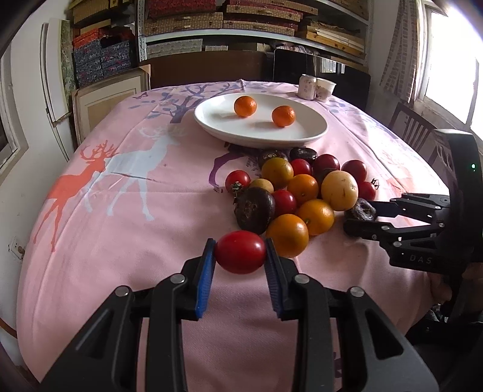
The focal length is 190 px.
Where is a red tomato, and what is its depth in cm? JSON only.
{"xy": [240, 251], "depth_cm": 10.2}
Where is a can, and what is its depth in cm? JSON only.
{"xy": [307, 83], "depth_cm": 52.2}
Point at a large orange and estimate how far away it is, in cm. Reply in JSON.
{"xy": [287, 230], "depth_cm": 14.1}
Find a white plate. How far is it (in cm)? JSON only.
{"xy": [255, 131], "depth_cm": 32.2}
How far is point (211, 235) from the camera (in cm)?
17.1
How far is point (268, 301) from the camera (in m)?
0.124
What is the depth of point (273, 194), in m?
0.181
